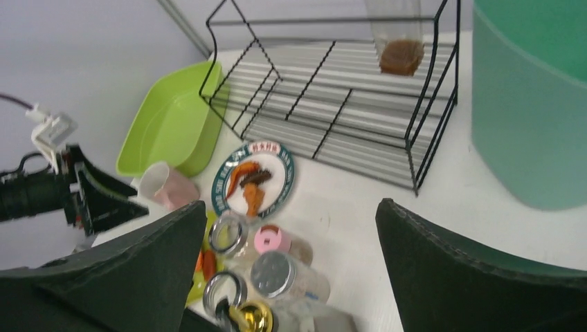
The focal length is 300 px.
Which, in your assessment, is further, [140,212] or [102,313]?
[140,212]

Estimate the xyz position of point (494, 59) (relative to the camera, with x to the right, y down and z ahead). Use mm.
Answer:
(202, -110, 298)

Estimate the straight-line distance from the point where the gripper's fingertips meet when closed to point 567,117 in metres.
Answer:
0.266

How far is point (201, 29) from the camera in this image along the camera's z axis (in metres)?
0.976

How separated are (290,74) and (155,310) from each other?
745 millimetres

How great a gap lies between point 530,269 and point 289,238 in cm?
40.9

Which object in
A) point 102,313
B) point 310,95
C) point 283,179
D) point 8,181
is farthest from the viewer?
point 310,95

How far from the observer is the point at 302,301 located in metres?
0.321

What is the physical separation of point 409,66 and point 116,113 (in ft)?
2.593

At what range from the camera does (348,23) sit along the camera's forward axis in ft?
2.462

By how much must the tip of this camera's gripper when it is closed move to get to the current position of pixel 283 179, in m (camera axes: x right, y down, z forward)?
(-0.020, 0.005, 0.461)

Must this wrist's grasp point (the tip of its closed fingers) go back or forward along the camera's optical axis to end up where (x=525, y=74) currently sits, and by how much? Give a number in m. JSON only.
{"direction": "forward", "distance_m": 0.112}

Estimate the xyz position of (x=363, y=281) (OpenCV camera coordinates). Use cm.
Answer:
(10.8, 17.6, 46.1)

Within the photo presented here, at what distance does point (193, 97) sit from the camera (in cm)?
92.4

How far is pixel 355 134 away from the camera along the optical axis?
59.9 cm

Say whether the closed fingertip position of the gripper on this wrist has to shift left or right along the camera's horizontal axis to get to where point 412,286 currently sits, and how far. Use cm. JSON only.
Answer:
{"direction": "right", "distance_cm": 4.3}

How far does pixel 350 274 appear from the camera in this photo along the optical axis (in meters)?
0.474

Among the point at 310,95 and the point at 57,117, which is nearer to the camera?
the point at 57,117

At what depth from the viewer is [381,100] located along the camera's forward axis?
2.011 ft

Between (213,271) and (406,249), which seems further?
(213,271)

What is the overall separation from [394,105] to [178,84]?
665 mm

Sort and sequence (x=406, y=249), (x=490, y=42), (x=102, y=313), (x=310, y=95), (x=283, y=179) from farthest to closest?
(x=310, y=95)
(x=283, y=179)
(x=490, y=42)
(x=406, y=249)
(x=102, y=313)

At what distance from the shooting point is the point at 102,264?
71 millimetres

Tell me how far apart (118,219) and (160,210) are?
0.999 feet

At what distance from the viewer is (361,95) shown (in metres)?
0.641

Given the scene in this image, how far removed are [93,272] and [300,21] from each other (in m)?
0.810

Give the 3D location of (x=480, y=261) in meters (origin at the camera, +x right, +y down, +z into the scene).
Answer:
(0.045, 0.023, 0.072)
